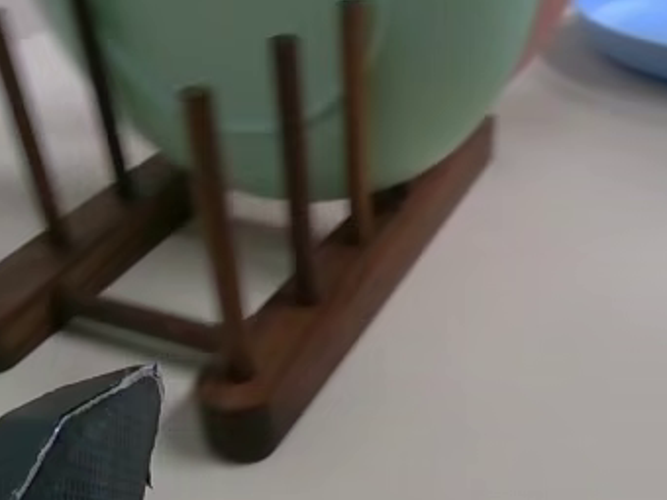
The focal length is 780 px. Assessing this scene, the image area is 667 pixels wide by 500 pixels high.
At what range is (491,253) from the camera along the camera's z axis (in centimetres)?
28.9

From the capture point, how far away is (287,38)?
210mm

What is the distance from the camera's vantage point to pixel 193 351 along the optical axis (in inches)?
9.80

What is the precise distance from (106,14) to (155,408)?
216 millimetres

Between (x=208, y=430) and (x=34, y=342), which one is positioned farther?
(x=34, y=342)

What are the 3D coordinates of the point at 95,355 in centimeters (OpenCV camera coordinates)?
(-7.7, 3.5, 25.2)

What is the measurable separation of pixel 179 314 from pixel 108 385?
16.1cm

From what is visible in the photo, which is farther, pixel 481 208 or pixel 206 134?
pixel 481 208

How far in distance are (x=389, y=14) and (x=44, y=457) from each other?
7.78 inches

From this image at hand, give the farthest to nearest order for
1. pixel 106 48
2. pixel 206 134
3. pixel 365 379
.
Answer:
pixel 106 48, pixel 365 379, pixel 206 134

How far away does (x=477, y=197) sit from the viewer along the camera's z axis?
328 mm

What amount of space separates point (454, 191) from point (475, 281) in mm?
56

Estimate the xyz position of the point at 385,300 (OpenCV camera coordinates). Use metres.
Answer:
(0.018, 0.018, 0.267)

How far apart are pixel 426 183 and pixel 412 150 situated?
0.03 metres

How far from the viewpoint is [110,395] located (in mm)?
86

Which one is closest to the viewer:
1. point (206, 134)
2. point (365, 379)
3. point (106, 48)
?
point (206, 134)

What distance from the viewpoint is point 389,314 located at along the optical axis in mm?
261

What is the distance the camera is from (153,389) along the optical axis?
0.328 feet

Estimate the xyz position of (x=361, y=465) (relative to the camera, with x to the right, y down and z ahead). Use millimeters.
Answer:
(8, 58, 202)

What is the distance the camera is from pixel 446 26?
24.0 cm

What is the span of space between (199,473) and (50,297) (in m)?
0.10

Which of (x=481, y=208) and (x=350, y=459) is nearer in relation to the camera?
(x=350, y=459)

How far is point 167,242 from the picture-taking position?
31.3 cm
